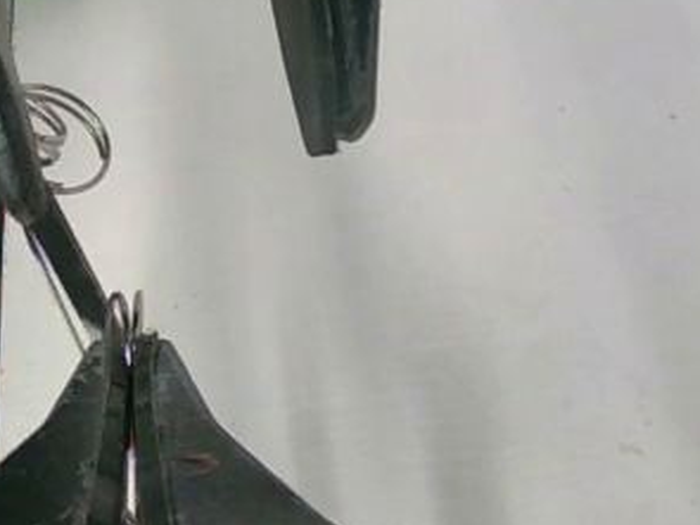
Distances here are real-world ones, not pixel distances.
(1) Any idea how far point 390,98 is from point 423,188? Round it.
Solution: Best guess: 5 centimeters.
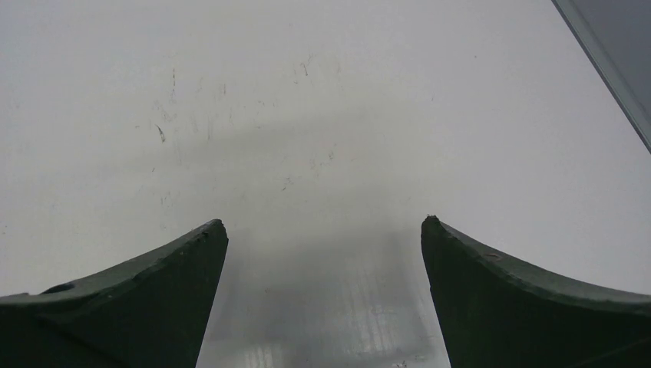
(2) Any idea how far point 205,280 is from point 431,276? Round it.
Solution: Best guess: 9 centimeters.
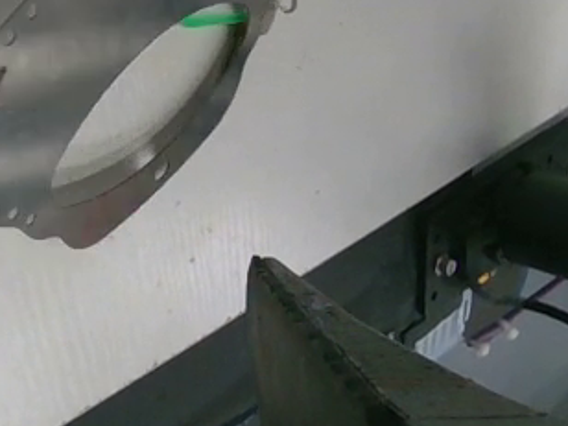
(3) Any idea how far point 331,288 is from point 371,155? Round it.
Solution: Best guess: 7 centimeters.
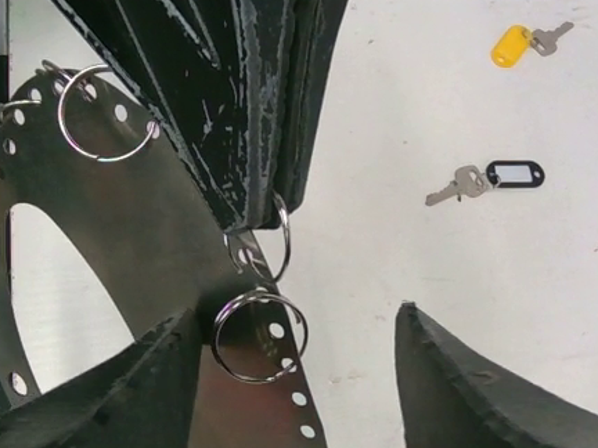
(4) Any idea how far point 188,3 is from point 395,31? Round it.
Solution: Best guess: 42 centimeters.
